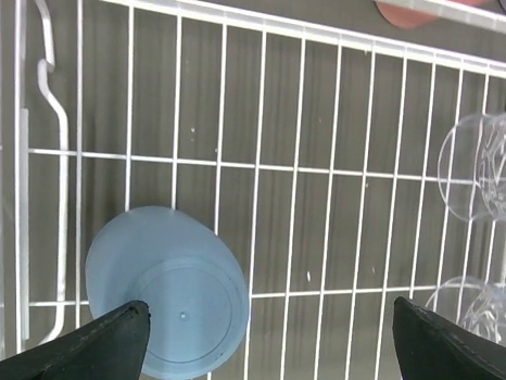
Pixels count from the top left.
(1) If I push the blue cup from its right side, will it move away from the centre or toward the centre of the photo?
Solution: Away from the centre
(2) Because of the blue cup, which side of the frame is the safe lane, left or right?
Solution: Right
